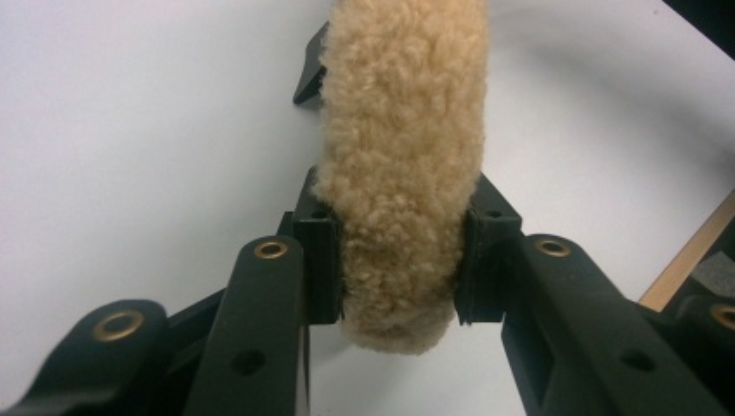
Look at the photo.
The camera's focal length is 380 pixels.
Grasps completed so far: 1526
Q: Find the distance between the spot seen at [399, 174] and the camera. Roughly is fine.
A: approximately 3 in
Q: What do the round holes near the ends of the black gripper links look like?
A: They are ringed with brass-coloured metal.
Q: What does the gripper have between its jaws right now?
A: A fuzzy tan object
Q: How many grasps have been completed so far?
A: 1526 grasps
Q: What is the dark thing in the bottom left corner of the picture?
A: Part of the black gripper
